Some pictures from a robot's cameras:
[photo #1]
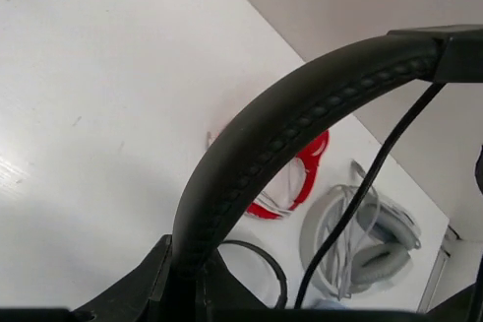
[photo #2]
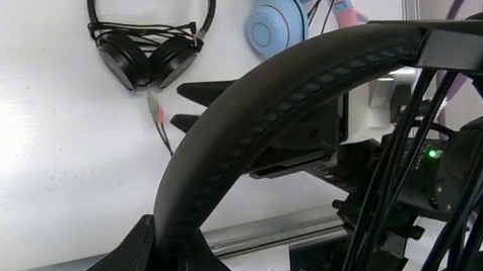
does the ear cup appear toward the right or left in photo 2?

left

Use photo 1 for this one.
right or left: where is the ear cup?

right

